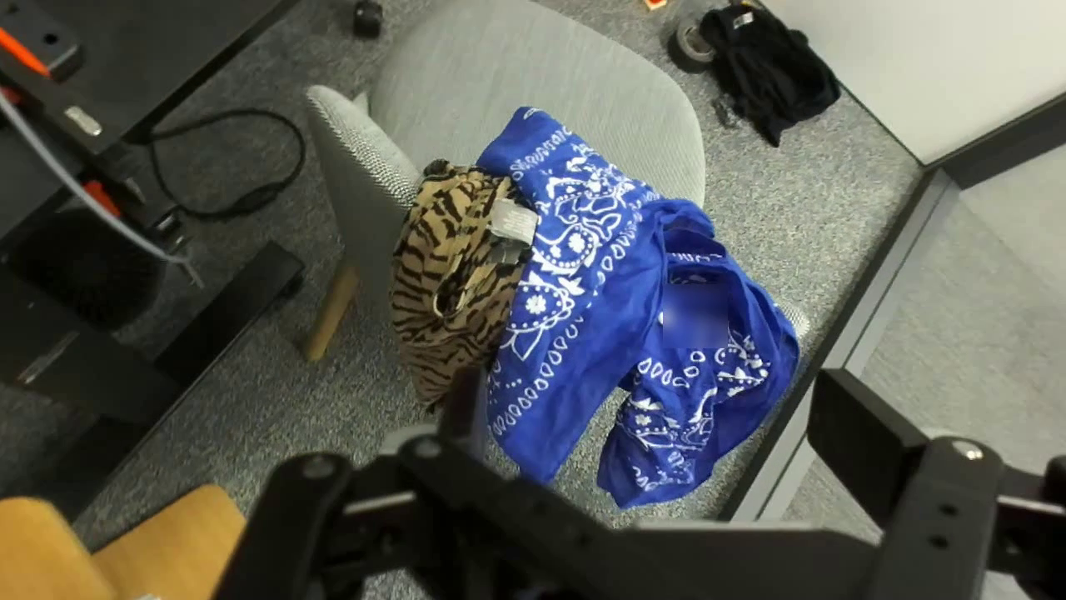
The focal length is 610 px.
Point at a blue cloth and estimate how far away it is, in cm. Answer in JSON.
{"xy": [630, 259], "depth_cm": 35.7}
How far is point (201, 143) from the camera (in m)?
1.13
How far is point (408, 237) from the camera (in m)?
0.34
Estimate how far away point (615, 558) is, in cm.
7.8
